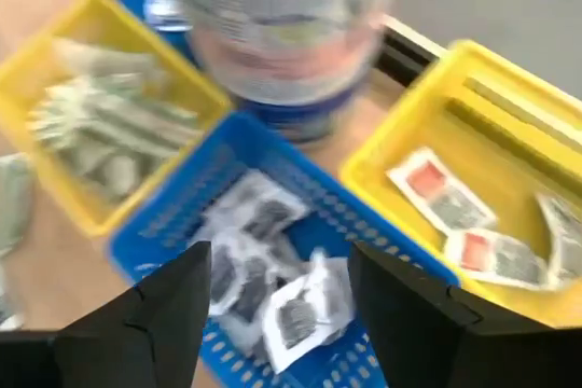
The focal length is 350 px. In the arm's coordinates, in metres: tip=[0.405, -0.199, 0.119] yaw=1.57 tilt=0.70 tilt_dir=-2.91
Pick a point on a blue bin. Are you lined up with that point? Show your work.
Blue bin: at (223, 151)
Going straight down, the gripper lands at: (302, 276)
Error right in the picture ≈ -0.044 m
Error up in the picture ≈ 0.076 m
Picture right, in the arm's axes = (cos(yaw), sin(yaw)) = (cos(1.57), sin(1.57)) = (0.001, 1.000)
Picture up, in the arm's axes = (-sin(yaw), cos(yaw)) = (-1.000, 0.001)
Move = error right × picture right + error up × picture up = -0.044 × (0.001, 1.000) + 0.076 × (-1.000, 0.001) = (-0.076, -0.044) m
Goal = tip + move = (0.405, -0.199) + (-0.076, -0.044) = (0.329, -0.243) m
Distance to move = √((-0.076)² + (-0.044)²) = 0.088 m
Lined up (within 0.02 m)? 0.088 ≥ 0.02, so no
